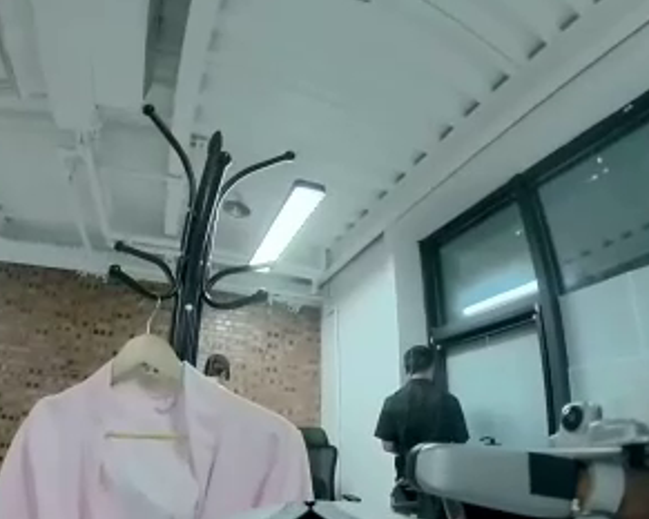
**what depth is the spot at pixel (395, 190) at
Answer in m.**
2.70 m

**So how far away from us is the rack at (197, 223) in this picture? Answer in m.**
0.60 m

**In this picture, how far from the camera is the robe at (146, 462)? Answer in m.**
0.33 m

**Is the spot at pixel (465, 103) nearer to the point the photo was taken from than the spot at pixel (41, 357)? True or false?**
True

